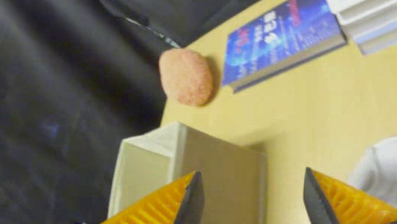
which farther the spot at pixel (278,157) vs the storage box at (229,206) ... The spot at pixel (278,157).
point-to-point distance the storage box at (229,206)–the spot at pixel (353,91) ... 25.0 cm.
the spot at pixel (362,205) camera depth ... 8.7 cm.
the spot at pixel (238,209) camera range ... 30.6 cm.
measured depth of the spot at pixel (85,116) ... 69.0 cm.
point-to-point distance the spot at pixel (278,157)–the spot at pixel (82,104) ... 59.3 cm.
